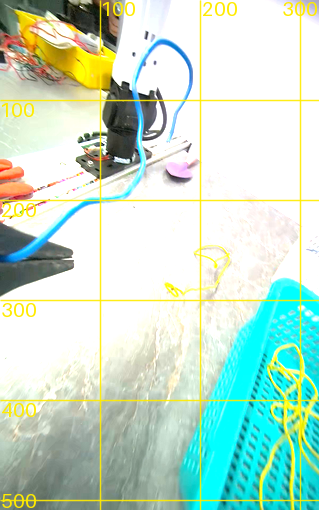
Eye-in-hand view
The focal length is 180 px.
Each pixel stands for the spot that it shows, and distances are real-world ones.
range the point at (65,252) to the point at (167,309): 208 millimetres.
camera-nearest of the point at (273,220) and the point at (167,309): The point at (167,309).
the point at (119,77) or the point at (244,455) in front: The point at (244,455).
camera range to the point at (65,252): 83 millimetres.
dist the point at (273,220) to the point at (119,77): 476 millimetres.
